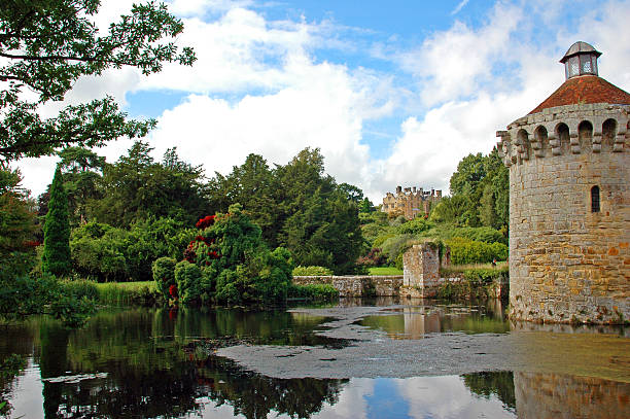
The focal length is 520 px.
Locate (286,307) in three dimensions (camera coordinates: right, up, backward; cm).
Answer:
(-125, -431, -2312)

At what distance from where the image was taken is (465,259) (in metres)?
34.0

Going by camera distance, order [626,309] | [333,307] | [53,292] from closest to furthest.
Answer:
[53,292], [626,309], [333,307]

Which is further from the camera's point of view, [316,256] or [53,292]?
[316,256]

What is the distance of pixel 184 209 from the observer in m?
38.5

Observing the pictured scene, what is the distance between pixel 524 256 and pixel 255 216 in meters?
27.6

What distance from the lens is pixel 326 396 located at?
6879mm

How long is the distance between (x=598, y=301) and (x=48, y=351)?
496 inches

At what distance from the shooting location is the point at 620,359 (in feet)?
28.4

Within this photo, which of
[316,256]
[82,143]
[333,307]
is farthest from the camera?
[316,256]

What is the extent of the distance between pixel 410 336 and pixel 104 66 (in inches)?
353

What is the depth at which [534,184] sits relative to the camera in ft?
44.9

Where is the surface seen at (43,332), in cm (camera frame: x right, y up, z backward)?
(-745, -336, -1441)

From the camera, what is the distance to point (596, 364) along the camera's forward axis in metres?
8.32

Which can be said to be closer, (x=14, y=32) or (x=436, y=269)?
(x=14, y=32)

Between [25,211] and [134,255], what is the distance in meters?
6.22

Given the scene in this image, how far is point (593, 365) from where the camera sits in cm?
827

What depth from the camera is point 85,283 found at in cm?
2381

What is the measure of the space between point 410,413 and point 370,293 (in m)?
23.2

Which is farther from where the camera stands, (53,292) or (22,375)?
(22,375)

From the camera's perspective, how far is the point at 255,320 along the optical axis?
17.2m

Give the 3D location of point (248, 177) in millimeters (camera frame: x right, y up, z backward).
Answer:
(-5329, 2561, -42125)

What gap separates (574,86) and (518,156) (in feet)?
8.09
